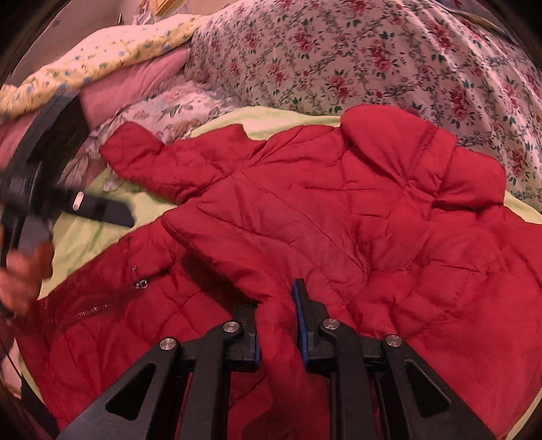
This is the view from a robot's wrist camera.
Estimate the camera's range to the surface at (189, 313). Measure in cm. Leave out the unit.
14.5

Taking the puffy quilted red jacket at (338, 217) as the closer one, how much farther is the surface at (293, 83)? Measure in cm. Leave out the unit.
16.6

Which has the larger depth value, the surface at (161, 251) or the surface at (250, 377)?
surface at (161, 251)

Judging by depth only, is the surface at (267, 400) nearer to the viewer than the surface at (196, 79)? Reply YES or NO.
YES

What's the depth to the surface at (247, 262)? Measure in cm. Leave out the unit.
11.5

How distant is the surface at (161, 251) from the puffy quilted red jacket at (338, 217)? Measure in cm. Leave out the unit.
17.7

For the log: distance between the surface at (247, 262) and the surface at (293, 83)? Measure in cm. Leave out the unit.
40.2

